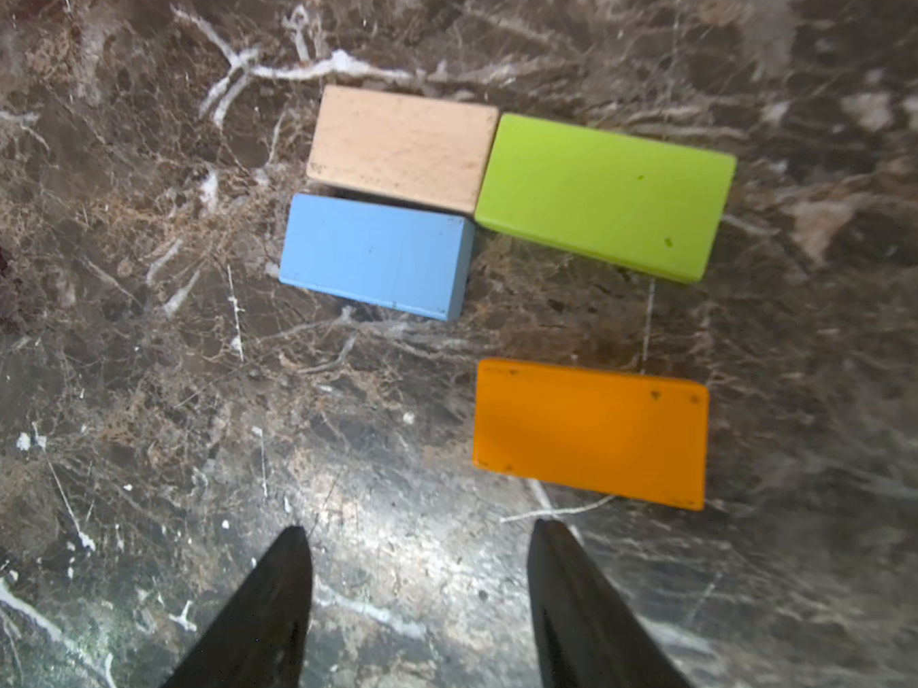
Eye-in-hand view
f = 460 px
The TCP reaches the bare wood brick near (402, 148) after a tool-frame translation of 0.007 m to the left, 0.060 m up and 0.081 m forward.
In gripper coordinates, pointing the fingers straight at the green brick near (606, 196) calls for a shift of 0.047 m to the right and 0.054 m up.
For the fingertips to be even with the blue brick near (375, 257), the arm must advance 0.068 m.
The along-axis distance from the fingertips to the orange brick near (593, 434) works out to 0.029 m.
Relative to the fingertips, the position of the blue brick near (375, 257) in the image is higher.
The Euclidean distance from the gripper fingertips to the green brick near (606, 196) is 0.091 m.
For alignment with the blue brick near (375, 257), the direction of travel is left.
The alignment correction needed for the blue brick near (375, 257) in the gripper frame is 0.016 m to the left and 0.032 m up.
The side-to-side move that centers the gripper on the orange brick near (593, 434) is 0.044 m to the right.
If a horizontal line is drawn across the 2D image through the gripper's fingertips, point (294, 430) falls above it.
